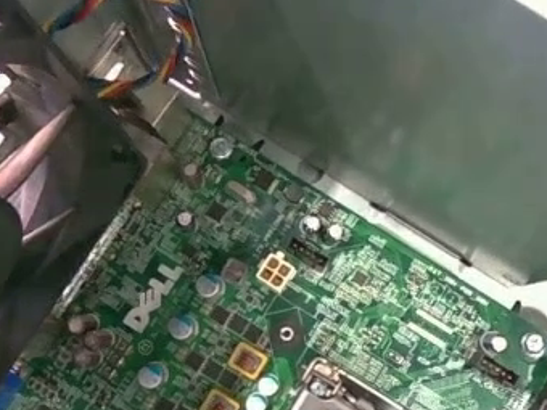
[INFO] deeper object, pixel (263,217) vs pixel (306,108): Pixel (263,217).
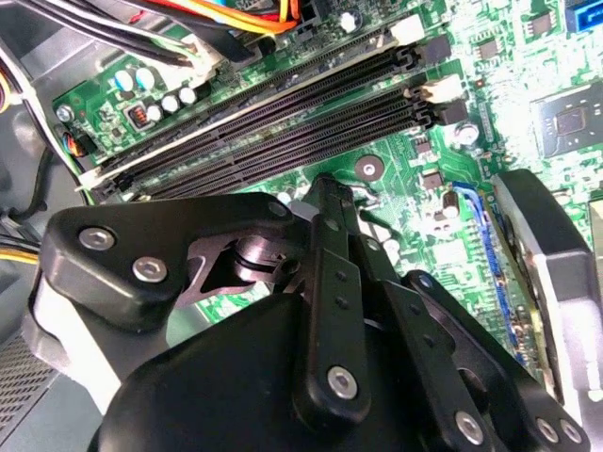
[INFO] deeper object, pixel (445,427) vs pixel (509,253): Pixel (509,253).
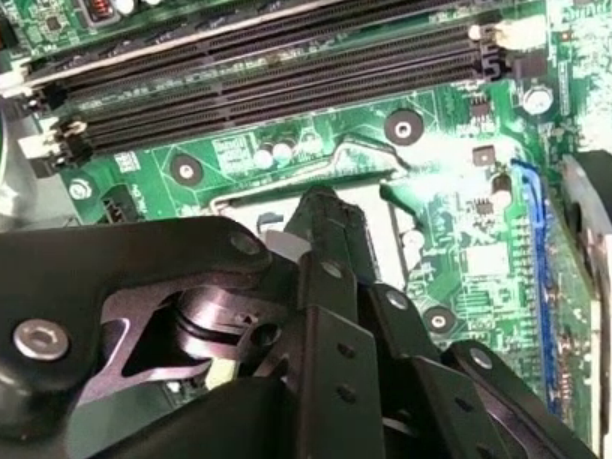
[INFO] deeper object, pixel (333,23) vs pixel (191,150): Pixel (191,150).
